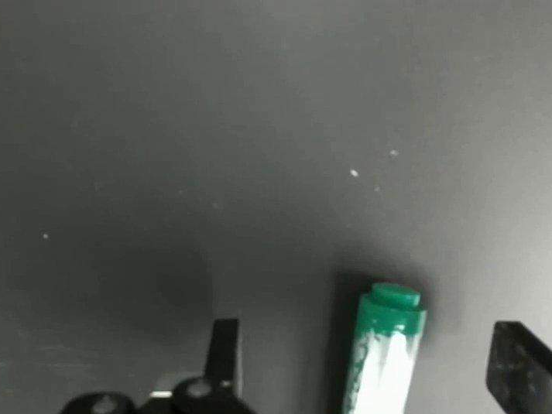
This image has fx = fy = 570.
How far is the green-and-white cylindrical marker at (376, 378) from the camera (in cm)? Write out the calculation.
Actual span ≈ 1.8 cm
Edge pixels: (347, 374), (409, 384)
Apparent span = sqrt((409 - 347)^2 + (384 - 374)^2) = 63 px
Distance from the camera = focal length * actual span / apparent span = 570 * 1.8 / 63 = 16.3 cm
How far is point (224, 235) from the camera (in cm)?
17.7
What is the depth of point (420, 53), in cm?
16.6
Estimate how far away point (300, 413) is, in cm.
19.0
